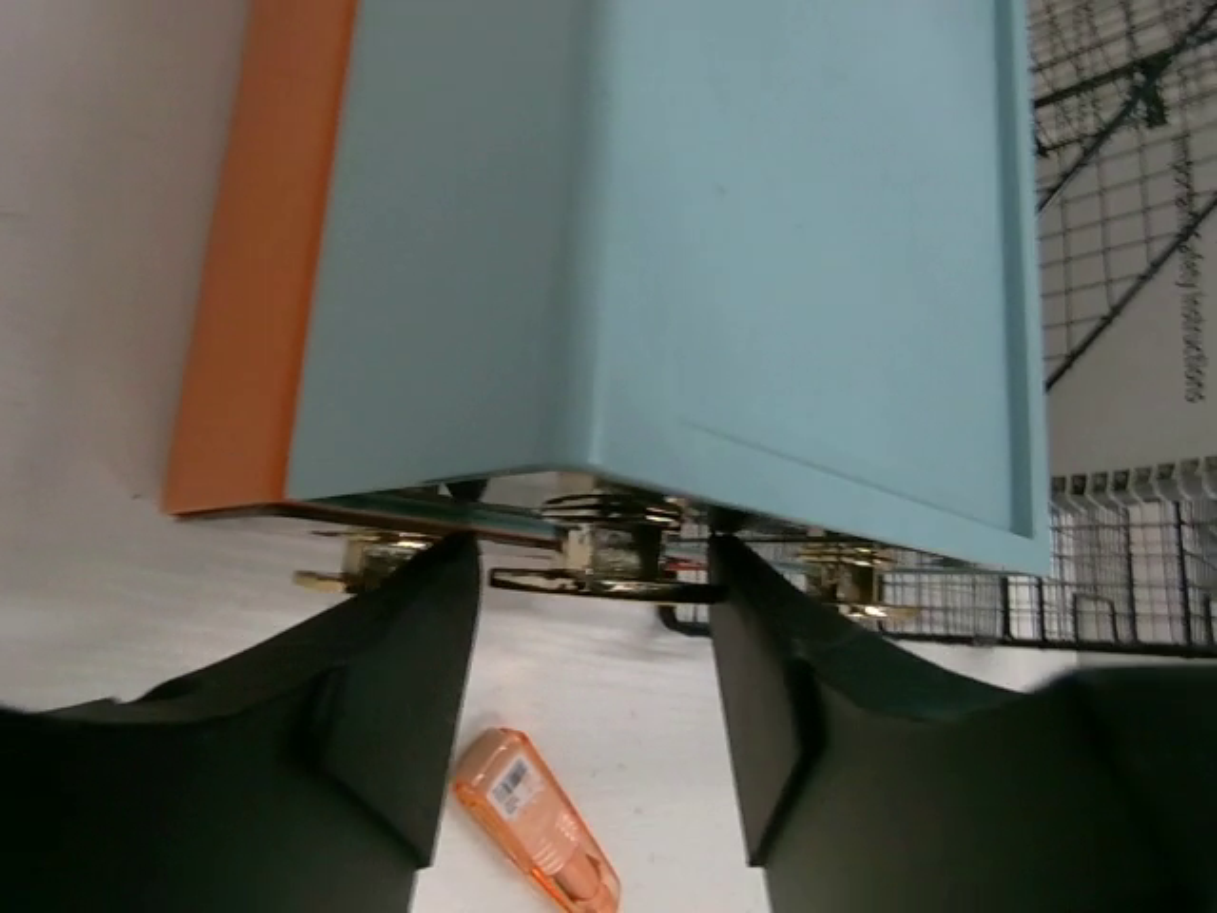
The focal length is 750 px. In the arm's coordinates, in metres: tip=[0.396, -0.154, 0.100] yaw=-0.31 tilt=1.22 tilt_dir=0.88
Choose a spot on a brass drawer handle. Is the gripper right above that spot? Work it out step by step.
Brass drawer handle: pixel (609, 556)
Where the gripper would land: (584, 548)
Gap right in the picture ≈ -0.017 m (measured parallel to the ground, though from here the point appears right of the landing spot)
Gap up in the picture ≈ -0.003 m
Picture right, in the arm's axes = (cos(yaw), sin(yaw)) = (cos(-0.31), sin(-0.31)) = (0.952, -0.305)
Picture up, in the arm's axes = (-sin(yaw), cos(yaw)) = (0.305, 0.952)
Move = gap right × picture right + gap up × picture up = -0.017 × (0.952, -0.305) + (-0.003) × (0.305, 0.952) = (-0.017, 0.002) m
Goal = tip + move = (0.396, -0.154) + (-0.017, 0.002) = (0.379, -0.152) m
Distance to move = √((-0.017)² + 0.002²) = 0.017 m
Lined up (within 0.02 m)? 0.017 < 0.02, so yes
